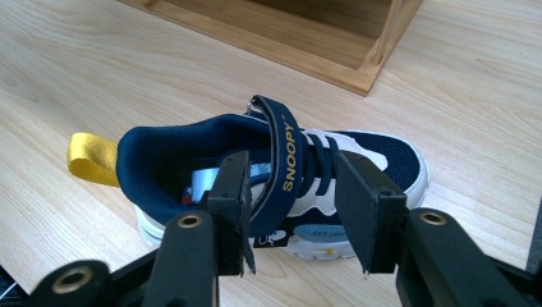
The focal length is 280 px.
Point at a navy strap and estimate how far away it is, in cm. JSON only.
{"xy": [274, 204], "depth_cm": 14.9}
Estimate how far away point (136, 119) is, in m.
0.294
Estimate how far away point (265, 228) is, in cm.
15.7
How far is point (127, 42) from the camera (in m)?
0.357
